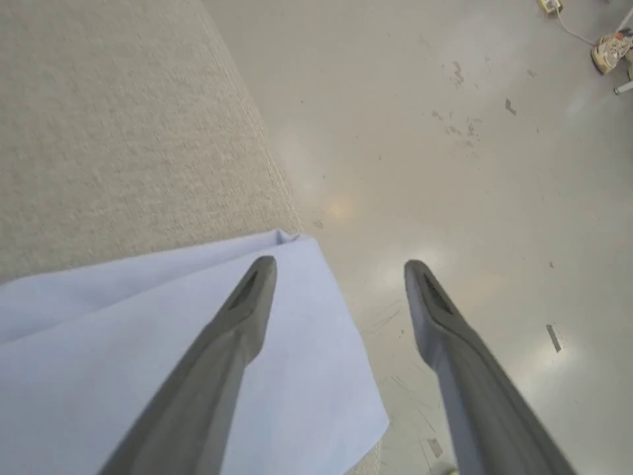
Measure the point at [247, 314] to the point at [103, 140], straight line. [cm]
approximately 17 cm

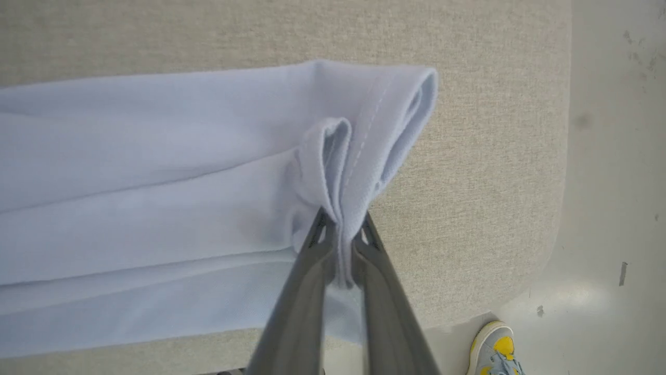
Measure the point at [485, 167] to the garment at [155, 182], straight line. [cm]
approximately 19 cm

